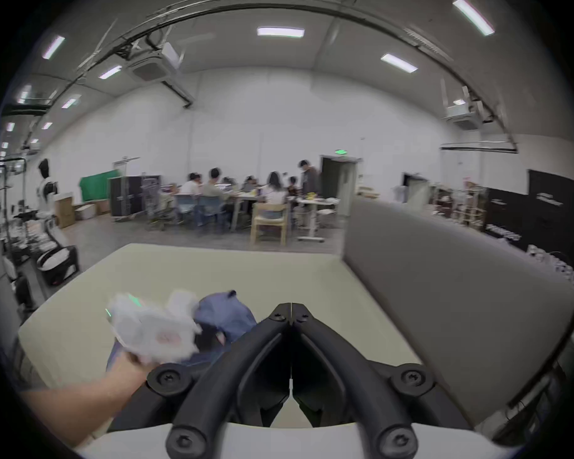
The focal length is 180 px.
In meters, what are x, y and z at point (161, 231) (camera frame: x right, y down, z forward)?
(-2.713, 0.043, 3.215)

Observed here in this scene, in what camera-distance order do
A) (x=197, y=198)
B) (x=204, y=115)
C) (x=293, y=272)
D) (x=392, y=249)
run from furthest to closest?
(x=204, y=115) → (x=197, y=198) → (x=293, y=272) → (x=392, y=249)

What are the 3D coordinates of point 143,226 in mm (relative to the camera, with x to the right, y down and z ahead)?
(-3533, -85, 3468)

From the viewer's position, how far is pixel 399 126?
5572 mm

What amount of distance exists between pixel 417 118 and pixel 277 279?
9.057 metres

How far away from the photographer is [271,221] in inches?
116.41

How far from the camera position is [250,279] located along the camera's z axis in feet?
3.287

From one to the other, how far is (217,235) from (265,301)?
281.3 cm

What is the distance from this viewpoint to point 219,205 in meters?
3.033

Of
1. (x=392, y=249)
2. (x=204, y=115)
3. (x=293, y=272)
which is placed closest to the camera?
(x=392, y=249)

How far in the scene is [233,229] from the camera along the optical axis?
3.666 m

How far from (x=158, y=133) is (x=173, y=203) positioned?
3.894 meters

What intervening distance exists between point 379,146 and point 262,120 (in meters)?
4.440

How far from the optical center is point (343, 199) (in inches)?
270.71

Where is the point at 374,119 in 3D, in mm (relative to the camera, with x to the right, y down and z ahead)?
(3346, -4265, 5459)

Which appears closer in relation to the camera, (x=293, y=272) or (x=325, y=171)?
(x=293, y=272)

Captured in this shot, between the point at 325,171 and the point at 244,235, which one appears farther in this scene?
the point at 325,171

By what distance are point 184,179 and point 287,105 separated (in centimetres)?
443.0

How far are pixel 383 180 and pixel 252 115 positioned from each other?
5411 mm

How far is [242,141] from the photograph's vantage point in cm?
537.1

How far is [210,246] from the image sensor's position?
9.067ft

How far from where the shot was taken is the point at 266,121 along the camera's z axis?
525.5cm

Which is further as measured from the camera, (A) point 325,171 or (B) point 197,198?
(A) point 325,171
